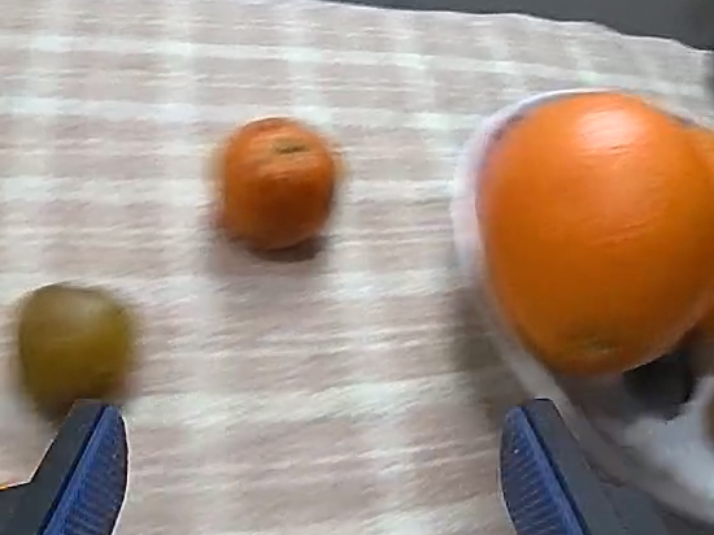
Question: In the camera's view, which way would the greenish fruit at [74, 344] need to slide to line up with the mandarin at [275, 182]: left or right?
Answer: right

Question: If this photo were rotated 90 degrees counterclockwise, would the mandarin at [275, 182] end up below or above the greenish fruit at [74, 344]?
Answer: above

